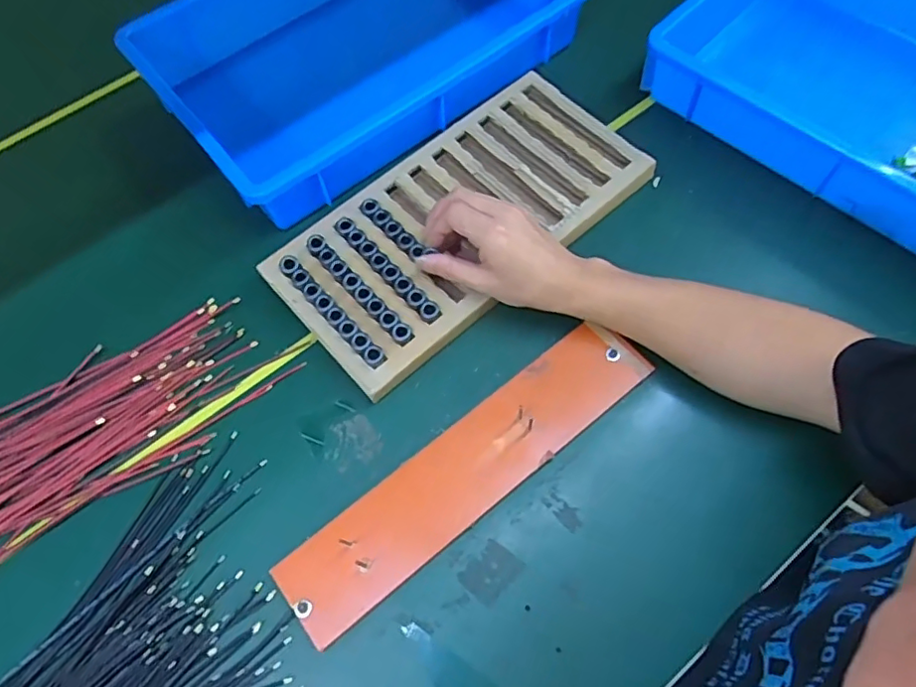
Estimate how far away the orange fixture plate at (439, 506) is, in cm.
48.1
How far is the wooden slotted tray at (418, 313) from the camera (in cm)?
55.3
